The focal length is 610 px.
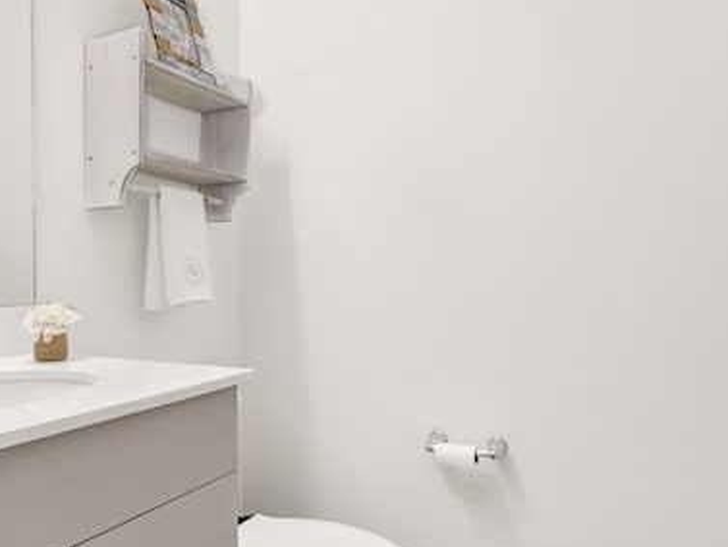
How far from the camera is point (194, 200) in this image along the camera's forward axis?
5.27 feet

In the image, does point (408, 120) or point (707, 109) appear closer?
point (707, 109)

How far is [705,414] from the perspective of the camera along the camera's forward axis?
1462mm

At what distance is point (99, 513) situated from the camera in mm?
766

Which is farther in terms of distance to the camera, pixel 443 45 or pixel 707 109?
pixel 443 45

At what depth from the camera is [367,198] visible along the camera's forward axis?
6.01 ft

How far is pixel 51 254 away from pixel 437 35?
1.18 meters

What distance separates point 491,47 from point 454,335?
782 millimetres

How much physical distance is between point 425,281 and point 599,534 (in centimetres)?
78

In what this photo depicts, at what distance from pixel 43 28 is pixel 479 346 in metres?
1.32

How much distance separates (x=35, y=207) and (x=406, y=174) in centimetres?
98

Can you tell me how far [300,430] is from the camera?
6.28 feet

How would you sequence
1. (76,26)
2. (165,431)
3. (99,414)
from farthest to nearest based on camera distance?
1. (76,26)
2. (165,431)
3. (99,414)

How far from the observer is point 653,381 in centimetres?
151

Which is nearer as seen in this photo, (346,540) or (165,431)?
(165,431)

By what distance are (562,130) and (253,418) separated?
1.27 meters

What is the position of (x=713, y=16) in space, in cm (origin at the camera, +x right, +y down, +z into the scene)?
(80, -59, 148)

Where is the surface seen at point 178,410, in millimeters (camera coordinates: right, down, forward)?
(-287, 212, 915)

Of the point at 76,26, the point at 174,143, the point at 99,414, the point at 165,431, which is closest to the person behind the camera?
the point at 99,414

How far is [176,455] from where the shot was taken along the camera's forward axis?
0.90 meters

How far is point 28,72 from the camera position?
1316mm

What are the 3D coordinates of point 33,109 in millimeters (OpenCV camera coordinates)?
(-735, -364, 1327)

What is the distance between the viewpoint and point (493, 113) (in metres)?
1.69
